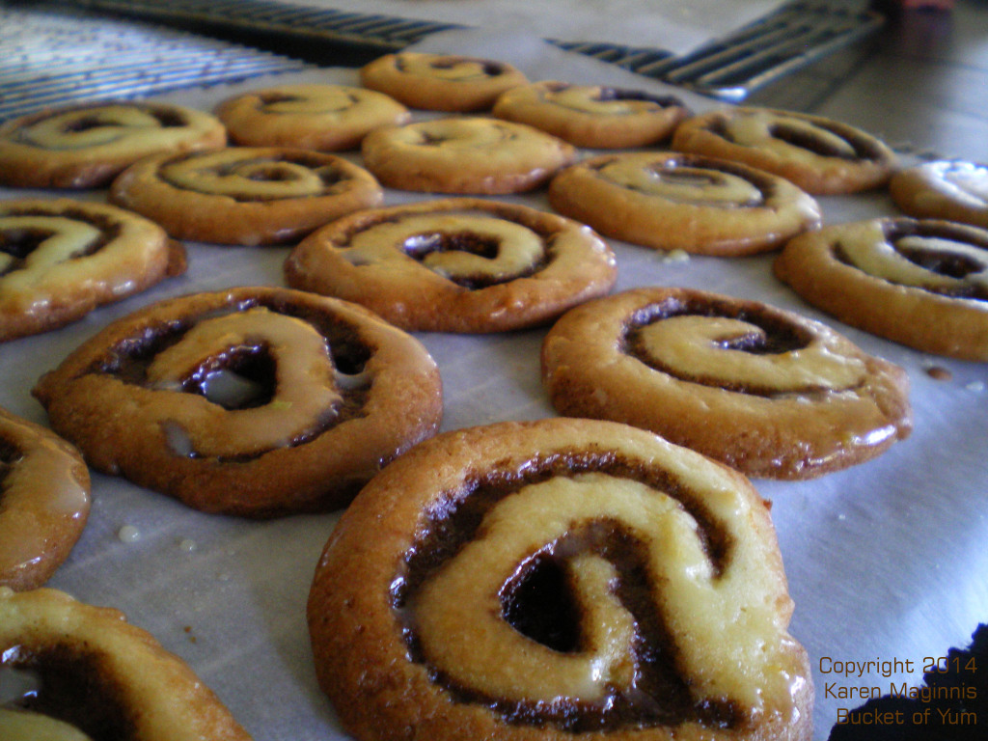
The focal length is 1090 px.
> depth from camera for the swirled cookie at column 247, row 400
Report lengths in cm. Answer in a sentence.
The swirled cookie at column 247, row 400 sits about 19.3 cm away.
